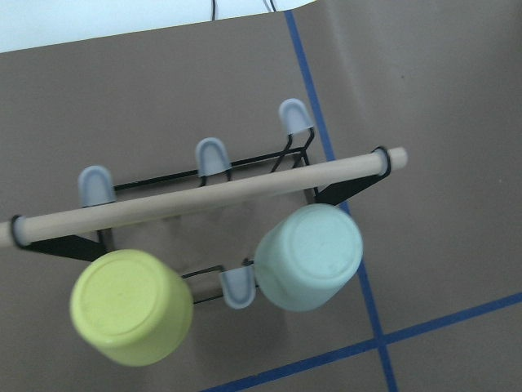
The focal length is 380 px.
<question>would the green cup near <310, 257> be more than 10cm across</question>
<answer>no</answer>
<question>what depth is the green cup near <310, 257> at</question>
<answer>Close to 25.1cm.</answer>
